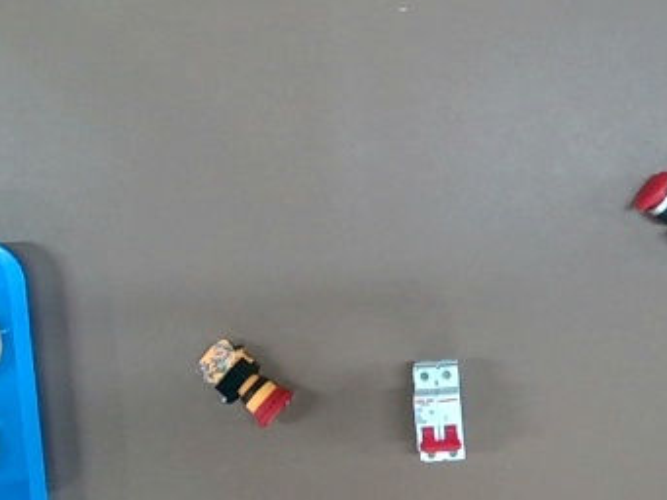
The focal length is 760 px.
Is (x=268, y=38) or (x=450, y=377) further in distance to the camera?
(x=268, y=38)

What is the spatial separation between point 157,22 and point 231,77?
0.250 feet

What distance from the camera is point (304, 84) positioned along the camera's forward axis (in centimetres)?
63.4

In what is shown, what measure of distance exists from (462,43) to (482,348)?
0.25m

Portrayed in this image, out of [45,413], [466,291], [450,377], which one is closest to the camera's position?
[450,377]

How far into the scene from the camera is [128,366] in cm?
67.5

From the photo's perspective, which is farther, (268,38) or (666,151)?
(268,38)

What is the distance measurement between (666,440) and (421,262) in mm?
255

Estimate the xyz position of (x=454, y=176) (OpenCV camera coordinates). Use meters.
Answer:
(0.101, -0.060, 0.619)

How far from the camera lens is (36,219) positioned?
26.72 inches

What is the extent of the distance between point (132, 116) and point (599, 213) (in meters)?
0.40

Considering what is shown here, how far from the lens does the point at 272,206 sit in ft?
2.12

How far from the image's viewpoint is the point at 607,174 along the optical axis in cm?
59.8

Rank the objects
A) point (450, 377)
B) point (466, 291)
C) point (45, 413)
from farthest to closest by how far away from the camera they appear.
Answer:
point (45, 413)
point (466, 291)
point (450, 377)

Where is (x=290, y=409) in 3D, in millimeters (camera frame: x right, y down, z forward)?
(-35, 137, 654)

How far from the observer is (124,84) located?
65.8 cm

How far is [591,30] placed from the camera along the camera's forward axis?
59.2cm

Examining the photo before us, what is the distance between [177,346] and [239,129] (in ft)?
0.63

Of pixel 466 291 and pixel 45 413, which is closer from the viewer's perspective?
pixel 466 291

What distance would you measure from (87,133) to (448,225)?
1.029 ft

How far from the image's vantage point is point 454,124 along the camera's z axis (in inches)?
24.26

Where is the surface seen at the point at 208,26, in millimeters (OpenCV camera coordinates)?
(-101, -184, 643)

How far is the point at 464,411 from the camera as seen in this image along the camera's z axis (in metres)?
0.63
